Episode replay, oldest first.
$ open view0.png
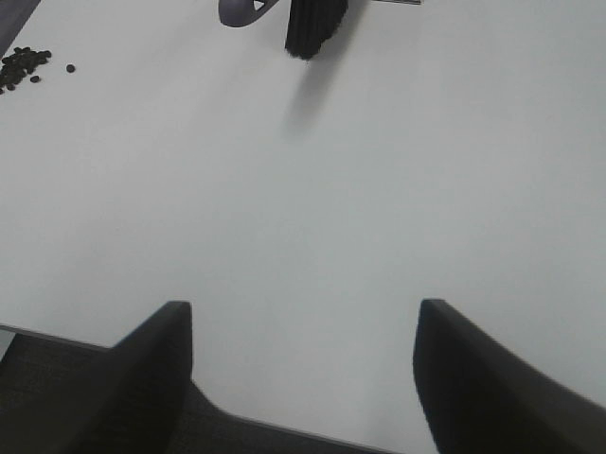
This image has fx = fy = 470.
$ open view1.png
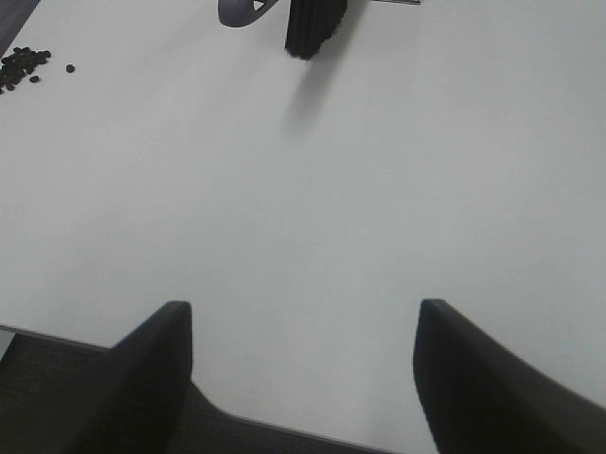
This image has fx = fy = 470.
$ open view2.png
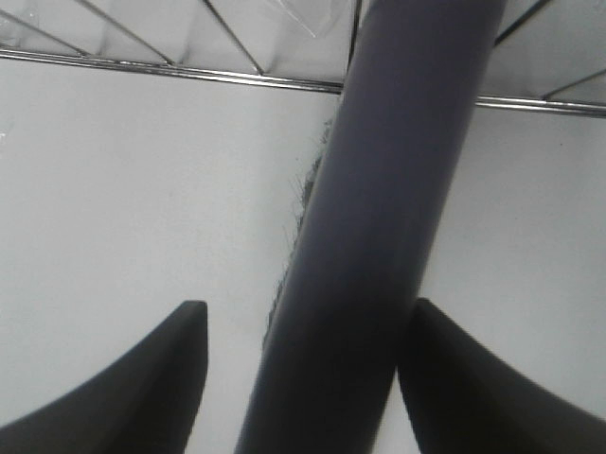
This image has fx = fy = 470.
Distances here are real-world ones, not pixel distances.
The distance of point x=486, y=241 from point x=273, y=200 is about 9.6 centimeters.
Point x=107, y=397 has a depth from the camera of 7.4 centimeters.
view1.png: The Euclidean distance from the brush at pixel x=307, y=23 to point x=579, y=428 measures 48.3 centimeters.
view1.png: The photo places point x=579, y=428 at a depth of 6.7 centimeters.
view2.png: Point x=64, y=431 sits 6.4 centimeters from the camera.
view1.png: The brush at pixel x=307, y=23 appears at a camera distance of 49.3 centimeters.
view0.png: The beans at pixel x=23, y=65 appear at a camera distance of 51.2 centimeters.
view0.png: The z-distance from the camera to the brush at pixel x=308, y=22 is 49.2 centimeters.
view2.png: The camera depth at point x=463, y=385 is 8.3 centimeters.
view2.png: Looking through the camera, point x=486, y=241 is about 20.8 centimeters away.
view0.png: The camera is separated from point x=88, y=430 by 6.5 centimeters.
